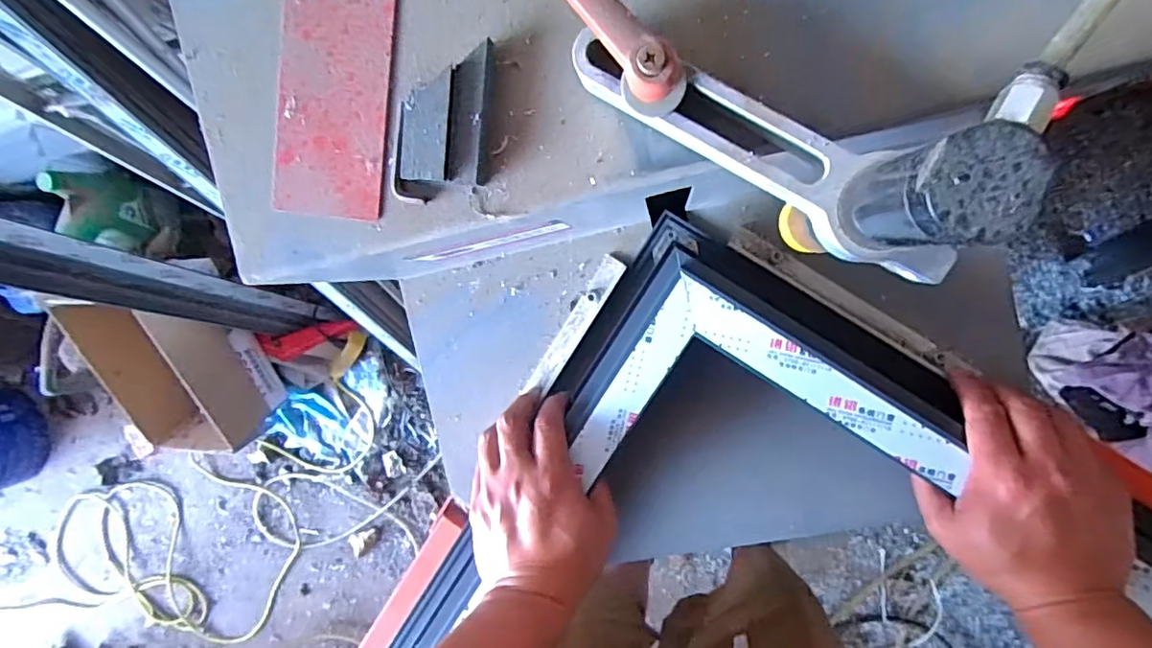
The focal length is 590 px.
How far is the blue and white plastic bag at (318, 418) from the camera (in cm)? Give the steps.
Opposite edges: (263, 437), (387, 392)
Real size ≈ 31.3 cm
Apparent size = √((387 − 263)² + (437 − 392)²) = 132 px
Depth = focal length × real size ÷ apparent size = 590 × 31.3 ÷ 132 = 139.9 cm
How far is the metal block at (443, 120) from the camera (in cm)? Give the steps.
Opposite edges: (487, 38), (472, 187)
Real size ≈ 7.8 cm
Apparent size = √((487 − 472)² + (187 − 38)²) = 150 px
Depth = focal length × real size ÷ apparent size = 590 × 7.8 ÷ 150 = 30.7 cm
